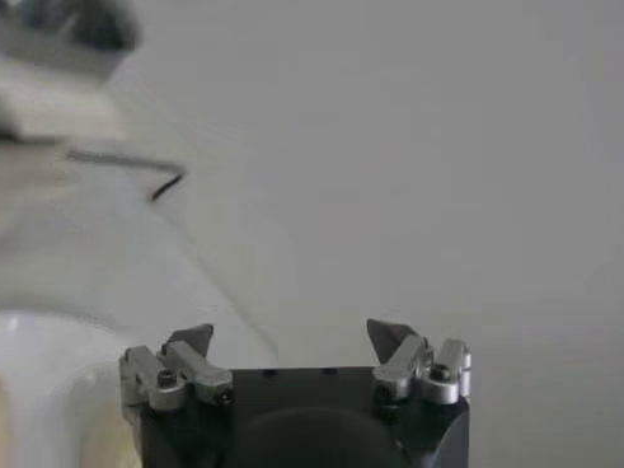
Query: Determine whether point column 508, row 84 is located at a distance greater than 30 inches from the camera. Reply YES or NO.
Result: NO
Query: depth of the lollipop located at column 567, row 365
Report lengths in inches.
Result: not found
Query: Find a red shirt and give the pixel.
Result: no red shirt visible
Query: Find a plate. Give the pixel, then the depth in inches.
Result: column 37, row 356, 12.1 inches
